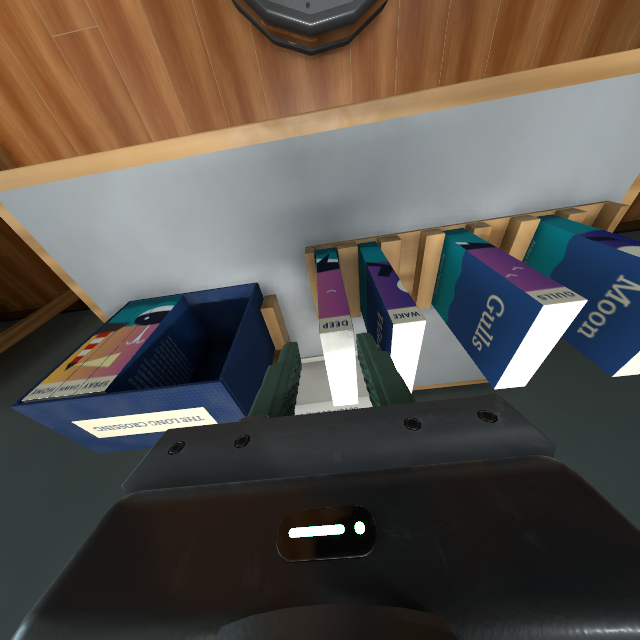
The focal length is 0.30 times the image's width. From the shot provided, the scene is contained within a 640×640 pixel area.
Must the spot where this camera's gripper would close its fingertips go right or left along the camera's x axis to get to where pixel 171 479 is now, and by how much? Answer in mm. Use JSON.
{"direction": "left", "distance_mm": 45}

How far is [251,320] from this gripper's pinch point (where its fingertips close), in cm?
17.5

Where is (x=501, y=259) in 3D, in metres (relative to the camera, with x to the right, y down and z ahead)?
(0.185, -0.062, 0.229)

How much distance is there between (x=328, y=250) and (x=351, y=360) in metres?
0.17

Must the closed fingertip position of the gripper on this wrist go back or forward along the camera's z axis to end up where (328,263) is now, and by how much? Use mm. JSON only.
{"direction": "forward", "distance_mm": 117}

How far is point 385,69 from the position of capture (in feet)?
2.45

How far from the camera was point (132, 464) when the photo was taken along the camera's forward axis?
532 mm

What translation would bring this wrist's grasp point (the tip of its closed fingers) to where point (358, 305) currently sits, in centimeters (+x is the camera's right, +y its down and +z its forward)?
(5.5, -4.4, 19.4)

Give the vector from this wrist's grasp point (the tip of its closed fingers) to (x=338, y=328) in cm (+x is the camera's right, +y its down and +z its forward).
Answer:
(0.9, -1.4, 2.1)

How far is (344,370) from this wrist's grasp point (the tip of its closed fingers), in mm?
58

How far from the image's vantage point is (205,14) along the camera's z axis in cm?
66.6

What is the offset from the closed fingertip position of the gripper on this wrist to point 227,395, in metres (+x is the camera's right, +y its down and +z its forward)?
(-0.097, 0.053, 0.059)

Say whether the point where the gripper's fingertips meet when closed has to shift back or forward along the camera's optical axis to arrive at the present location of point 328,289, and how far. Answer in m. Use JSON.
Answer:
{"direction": "forward", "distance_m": 0.070}

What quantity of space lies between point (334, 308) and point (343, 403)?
111mm

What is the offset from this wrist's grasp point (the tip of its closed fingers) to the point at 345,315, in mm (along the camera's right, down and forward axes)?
(16, -25, 33)

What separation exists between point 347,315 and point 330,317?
0.01m

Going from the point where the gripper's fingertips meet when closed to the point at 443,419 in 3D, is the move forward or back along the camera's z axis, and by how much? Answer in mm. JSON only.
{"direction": "back", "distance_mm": 98}

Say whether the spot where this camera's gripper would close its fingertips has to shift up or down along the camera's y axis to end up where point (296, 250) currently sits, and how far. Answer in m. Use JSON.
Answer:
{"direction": "up", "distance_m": 0.122}

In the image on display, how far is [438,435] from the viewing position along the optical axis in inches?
2.35

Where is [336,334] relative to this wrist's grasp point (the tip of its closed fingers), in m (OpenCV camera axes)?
(0.007, -0.010, 0.020)
